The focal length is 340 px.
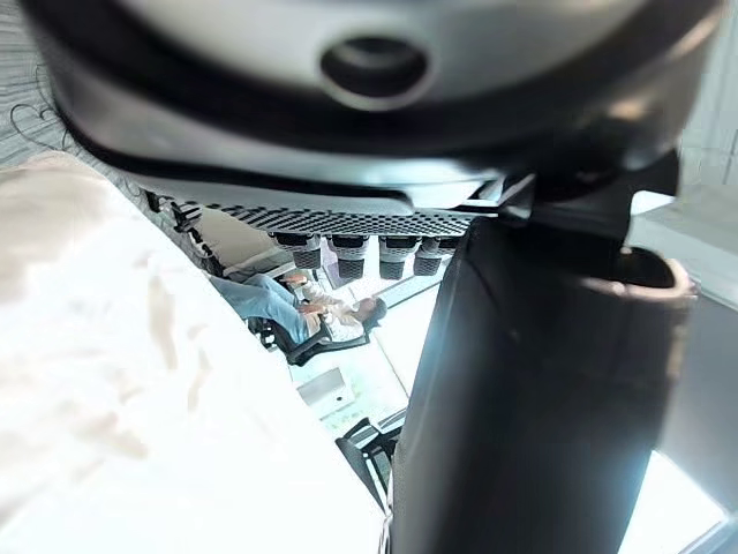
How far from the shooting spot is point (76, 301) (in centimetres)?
22.6

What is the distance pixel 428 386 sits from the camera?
0.058 metres

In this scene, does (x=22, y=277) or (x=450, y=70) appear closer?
(x=450, y=70)

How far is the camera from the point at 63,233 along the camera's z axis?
0.829 ft

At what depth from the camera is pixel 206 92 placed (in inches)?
1.61

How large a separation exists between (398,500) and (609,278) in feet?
0.172

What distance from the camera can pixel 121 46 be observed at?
0.122ft

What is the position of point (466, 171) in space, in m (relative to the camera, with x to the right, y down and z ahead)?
(0.012, -0.017, 0.048)

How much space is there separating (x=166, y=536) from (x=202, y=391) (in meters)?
0.136

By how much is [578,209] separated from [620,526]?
4.0cm

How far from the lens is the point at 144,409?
0.236 meters

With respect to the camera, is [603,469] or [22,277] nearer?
[603,469]

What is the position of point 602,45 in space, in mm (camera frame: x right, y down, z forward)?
(24, -27, 37)

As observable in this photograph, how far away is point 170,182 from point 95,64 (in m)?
0.017

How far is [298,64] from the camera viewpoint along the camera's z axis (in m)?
0.039

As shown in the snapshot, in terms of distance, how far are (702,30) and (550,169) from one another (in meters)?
0.020

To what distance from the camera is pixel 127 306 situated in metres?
0.275

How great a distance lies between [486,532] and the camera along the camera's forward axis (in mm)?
47

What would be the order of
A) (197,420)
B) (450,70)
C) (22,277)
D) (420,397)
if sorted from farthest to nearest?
(197,420) > (22,277) > (420,397) > (450,70)

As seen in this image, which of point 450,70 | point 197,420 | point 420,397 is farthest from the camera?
point 197,420

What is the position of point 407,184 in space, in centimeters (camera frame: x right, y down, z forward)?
(0.4, -1.7, 5.3)
